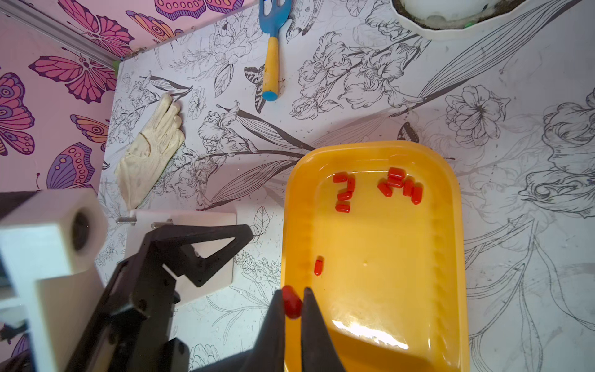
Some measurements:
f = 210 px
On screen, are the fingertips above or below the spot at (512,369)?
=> above
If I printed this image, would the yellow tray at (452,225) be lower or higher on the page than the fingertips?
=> higher
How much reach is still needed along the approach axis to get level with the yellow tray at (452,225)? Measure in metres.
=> about 0.082 m
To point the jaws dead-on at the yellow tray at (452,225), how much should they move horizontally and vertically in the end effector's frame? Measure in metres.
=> right 0.135 m, then down 0.022 m
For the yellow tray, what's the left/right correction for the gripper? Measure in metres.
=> right 0.135 m
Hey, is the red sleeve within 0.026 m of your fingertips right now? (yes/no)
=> yes
